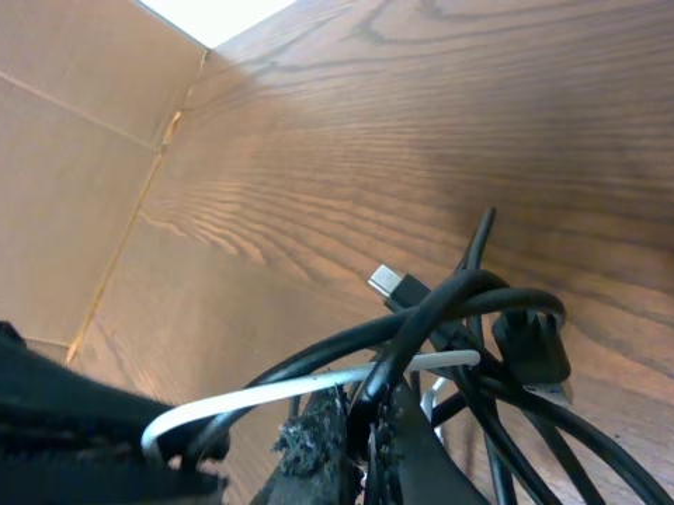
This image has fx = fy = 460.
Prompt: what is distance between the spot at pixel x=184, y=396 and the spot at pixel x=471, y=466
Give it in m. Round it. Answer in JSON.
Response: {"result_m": 0.32}

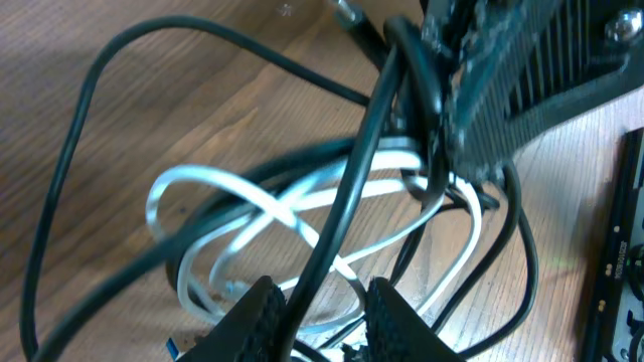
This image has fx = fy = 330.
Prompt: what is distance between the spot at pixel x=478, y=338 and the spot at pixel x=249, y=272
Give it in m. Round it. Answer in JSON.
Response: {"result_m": 0.21}

